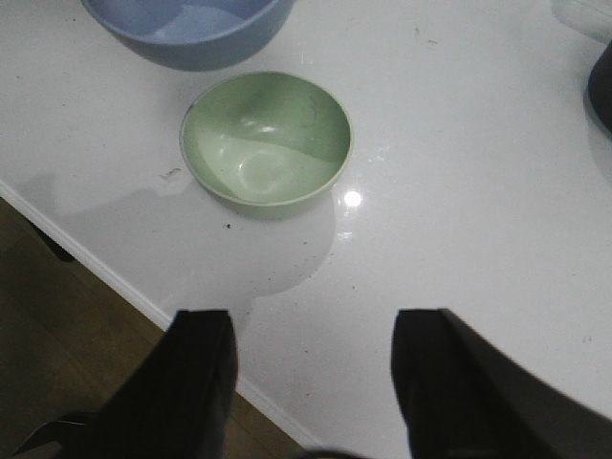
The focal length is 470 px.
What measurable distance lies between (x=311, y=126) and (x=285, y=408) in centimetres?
22.6

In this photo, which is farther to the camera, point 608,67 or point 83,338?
point 83,338

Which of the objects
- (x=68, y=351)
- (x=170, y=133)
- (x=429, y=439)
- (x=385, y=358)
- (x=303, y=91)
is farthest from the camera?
(x=68, y=351)

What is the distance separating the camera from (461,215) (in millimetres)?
403

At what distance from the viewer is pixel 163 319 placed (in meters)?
0.350

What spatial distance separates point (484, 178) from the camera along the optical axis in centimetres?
42.4

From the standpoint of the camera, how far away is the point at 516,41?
1.702ft

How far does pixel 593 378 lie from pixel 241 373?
251 mm

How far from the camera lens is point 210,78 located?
1.541 feet

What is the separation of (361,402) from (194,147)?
0.738ft

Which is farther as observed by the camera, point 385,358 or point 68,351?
point 68,351

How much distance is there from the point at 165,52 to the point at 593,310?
35.6 cm

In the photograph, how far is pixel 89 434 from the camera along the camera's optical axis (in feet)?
0.248

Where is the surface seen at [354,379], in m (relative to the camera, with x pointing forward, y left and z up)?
(0.333, -0.036, -0.113)

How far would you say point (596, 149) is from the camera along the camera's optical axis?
446 mm

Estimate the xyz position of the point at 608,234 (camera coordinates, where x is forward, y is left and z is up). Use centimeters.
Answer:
(40.0, -25.7, -1.4)

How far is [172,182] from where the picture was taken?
40.7cm

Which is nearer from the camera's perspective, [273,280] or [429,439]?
[429,439]

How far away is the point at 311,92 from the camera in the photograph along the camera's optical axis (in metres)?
0.389

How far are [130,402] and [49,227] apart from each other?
351 millimetres

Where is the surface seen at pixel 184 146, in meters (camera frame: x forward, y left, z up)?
(0.345, 0.087, 0.052)

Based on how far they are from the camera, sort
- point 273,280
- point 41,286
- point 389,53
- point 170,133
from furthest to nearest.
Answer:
point 41,286, point 389,53, point 170,133, point 273,280

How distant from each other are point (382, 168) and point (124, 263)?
231mm
